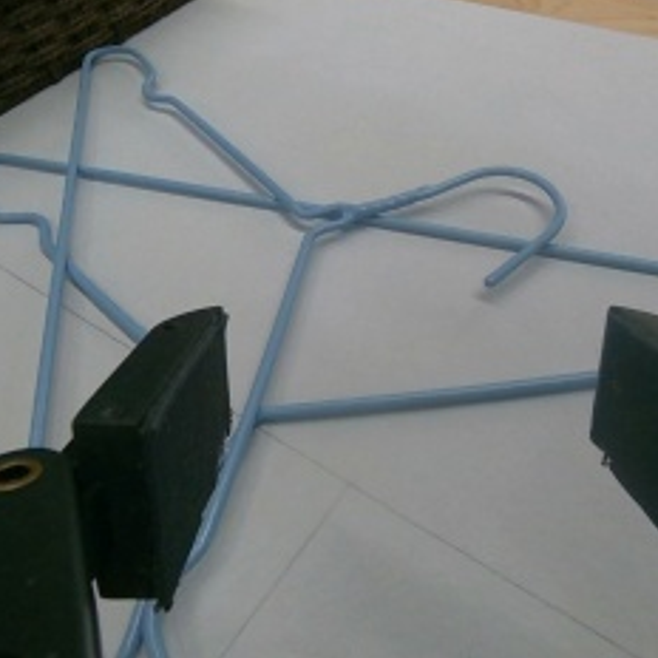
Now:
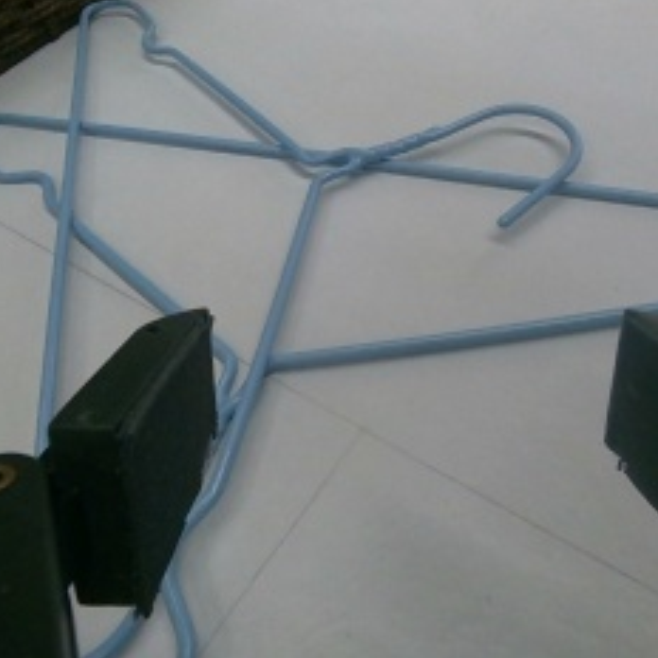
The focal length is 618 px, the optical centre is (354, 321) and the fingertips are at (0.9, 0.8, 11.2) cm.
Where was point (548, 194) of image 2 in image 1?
[534, 255]
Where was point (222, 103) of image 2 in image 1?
[219, 153]
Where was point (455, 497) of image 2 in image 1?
[438, 555]
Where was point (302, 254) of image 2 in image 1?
[294, 306]
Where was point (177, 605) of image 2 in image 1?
[159, 657]
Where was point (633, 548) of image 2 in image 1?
[611, 610]
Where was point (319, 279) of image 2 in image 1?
[309, 331]
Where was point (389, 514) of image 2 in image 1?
[374, 571]
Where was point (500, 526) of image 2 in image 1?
[482, 584]
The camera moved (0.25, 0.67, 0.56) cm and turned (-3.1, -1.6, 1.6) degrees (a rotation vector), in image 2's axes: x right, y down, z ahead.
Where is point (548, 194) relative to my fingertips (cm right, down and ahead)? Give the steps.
Match in image 1: (534, 255)
Lens distortion: small
With the camera's turn undone = (534, 255) rotated by (3.1, 1.6, -1.6) degrees = (552, 215)
Parallax in y = 215 - 194 = 21 px
Pixels from centre = 215 - 321 = -106 px
Depth = (focal length · move down - pixels from centre · move ahead) / parallax = (618 · 0.67 - (-106) · 0.56) / 21 = (414.06 - (-59.36)) / 21 = 473.42 / 21 = 22.5 cm
Right of the camera = (x - centre x) · depth / focal length = (548 - 354) · 22.5 / 618 = 7.1 cm
Down from the camera = (y - centre y) · depth / focal length = (194 - 321) · 22.5 / 618 = -4.6 cm
Offset = (right, down, depth) - fingertips = (7.1, -4.6, 22.5) - (0.9, 0.8, 11.2) = (6.2, -5.4, 11.3) cm
If I closed now, would that point be between the fingertips? no
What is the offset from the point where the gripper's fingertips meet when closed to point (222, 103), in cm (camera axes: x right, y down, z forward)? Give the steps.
Match in image 1: (219, 153)
Lens distortion: small
With the camera's turn undone = (219, 153) rotated by (3.1, 1.6, -1.6) degrees = (230, 121)
Parallax in y = 121 - 103 = 18 px
Pixels from centre = 121 - 321 = -200 px
Depth = (focal length · move down - pixels from centre · move ahead) / parallax = (618 · 0.67 - (-200) · 0.56) / 18 = (414.06 - (-112)) / 18 = 526.06 / 18 = 29.2 cm
Right of the camera = (x - centre x) · depth / focal length = (222 - 354) · 29.2 / 618 = -6.2 cm
Down from the camera = (y - centre y) · depth / focal length = (103 - 321) · 29.2 / 618 = -10.3 cm
Offset = (right, down, depth) - fingertips = (-6.2, -10.3, 29.2) - (0.9, 0.8, 11.2) = (-7.1, -11.1, 18.0) cm
If I closed now, would that point be between the fingertips? no
